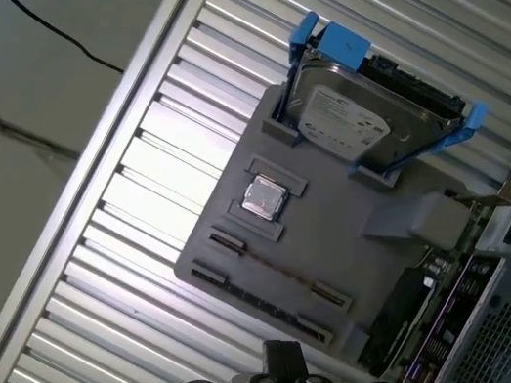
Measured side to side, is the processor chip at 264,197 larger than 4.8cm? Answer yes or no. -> No.
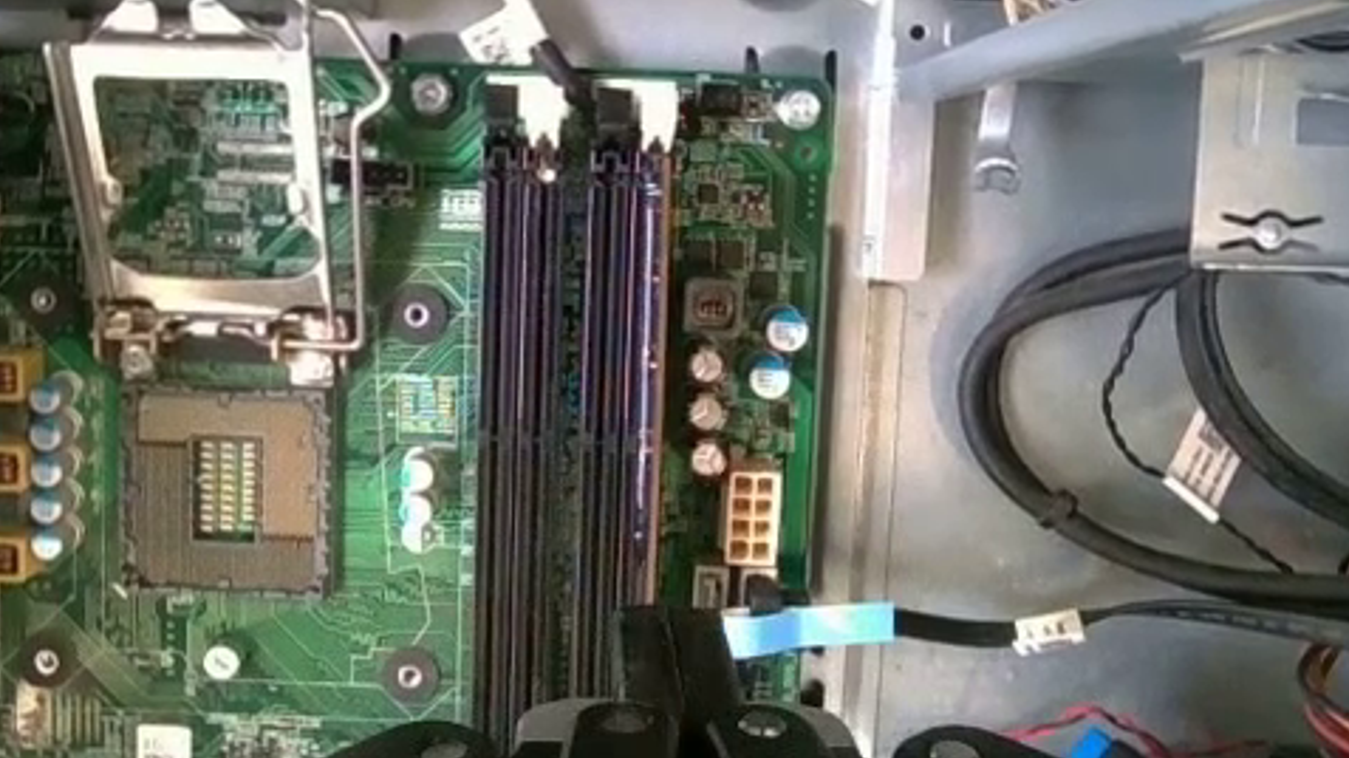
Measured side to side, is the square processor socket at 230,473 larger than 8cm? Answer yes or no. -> No.
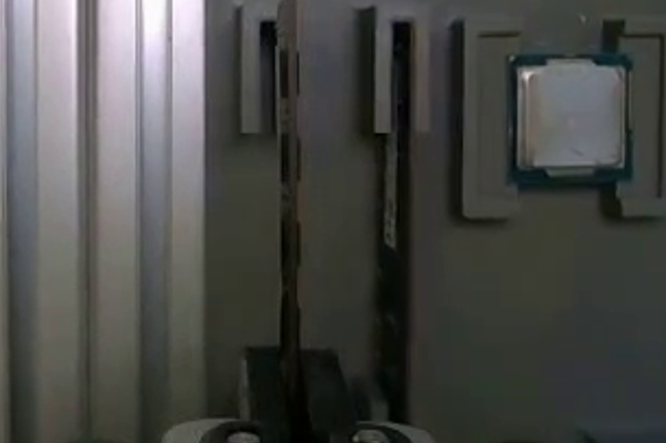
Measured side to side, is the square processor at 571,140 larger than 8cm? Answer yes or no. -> No.
